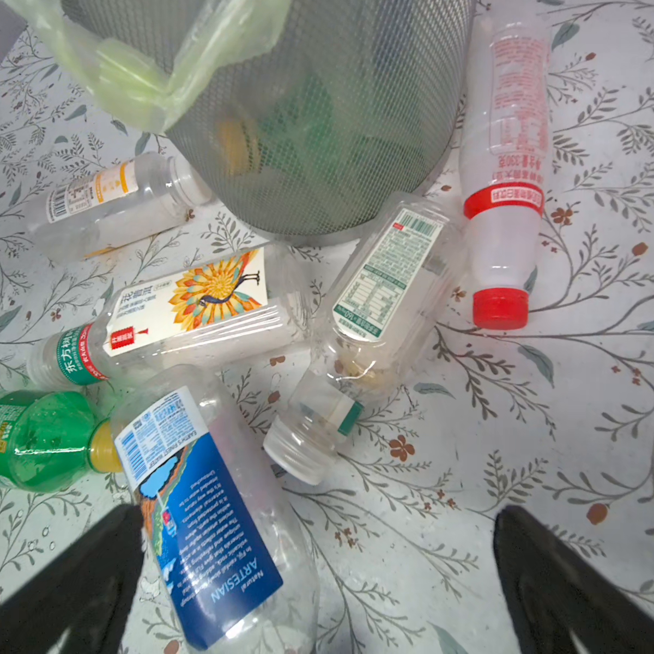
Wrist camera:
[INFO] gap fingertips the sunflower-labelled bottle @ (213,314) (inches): 5.6
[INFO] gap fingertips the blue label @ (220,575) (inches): 3.8
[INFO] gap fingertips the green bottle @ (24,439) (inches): 8.6
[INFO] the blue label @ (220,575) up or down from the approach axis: down
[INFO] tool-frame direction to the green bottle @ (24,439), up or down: down
